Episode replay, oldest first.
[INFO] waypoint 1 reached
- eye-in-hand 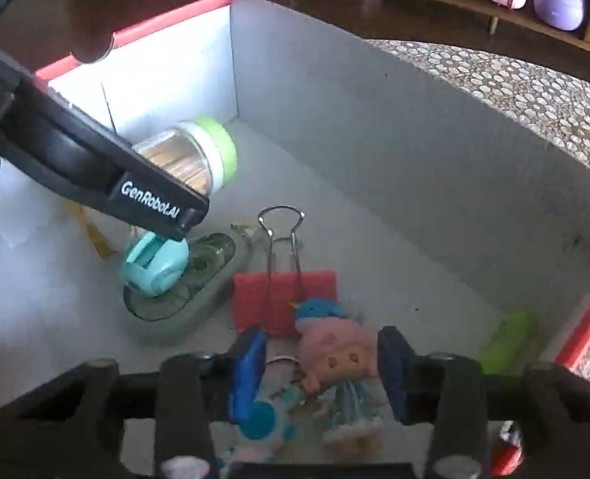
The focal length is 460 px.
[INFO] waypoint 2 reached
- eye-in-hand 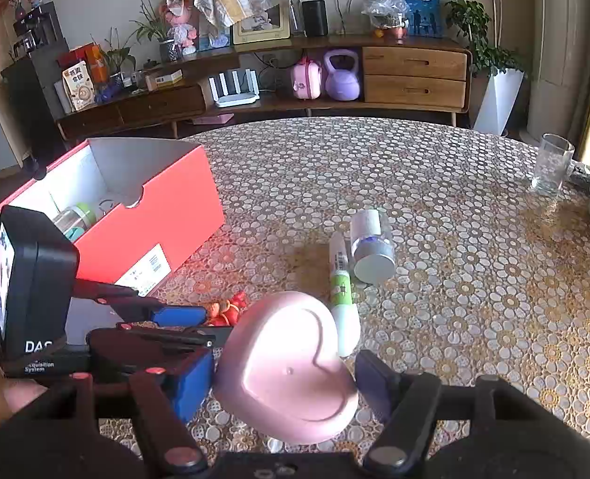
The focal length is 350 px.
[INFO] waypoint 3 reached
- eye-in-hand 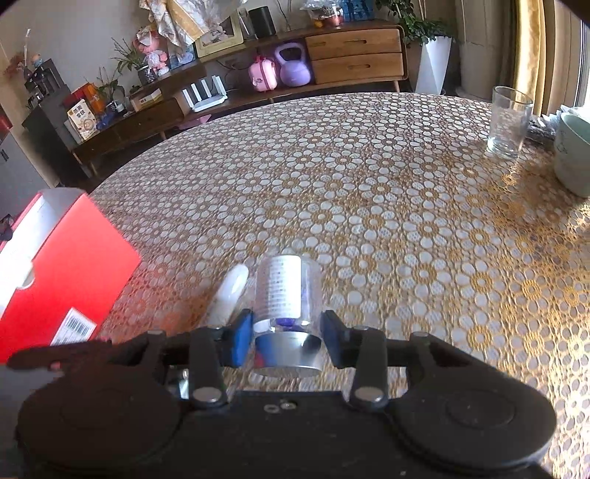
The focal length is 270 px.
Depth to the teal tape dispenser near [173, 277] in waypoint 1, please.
9 inches
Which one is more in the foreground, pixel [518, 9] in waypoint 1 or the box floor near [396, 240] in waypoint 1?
the box floor near [396, 240] in waypoint 1
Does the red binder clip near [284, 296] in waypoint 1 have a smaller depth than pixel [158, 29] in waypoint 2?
yes
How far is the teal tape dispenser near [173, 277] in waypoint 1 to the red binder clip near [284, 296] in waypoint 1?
2 inches
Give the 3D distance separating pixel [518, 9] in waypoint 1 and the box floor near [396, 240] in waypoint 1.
57 inches
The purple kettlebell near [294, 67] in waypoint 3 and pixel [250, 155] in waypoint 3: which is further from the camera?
the purple kettlebell near [294, 67] in waypoint 3
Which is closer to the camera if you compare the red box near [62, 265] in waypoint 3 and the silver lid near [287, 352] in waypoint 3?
the silver lid
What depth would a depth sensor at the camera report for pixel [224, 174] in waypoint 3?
14 inches
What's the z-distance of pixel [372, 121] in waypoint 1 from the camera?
10 inches
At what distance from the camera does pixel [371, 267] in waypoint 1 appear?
10 inches
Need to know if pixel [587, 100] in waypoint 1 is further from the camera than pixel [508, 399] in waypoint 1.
yes
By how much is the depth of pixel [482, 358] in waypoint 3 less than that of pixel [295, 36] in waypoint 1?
4 inches
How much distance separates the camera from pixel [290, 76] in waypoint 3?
51 inches
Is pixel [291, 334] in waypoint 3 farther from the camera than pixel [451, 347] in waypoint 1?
no
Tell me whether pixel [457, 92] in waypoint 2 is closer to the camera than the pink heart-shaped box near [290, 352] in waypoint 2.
no
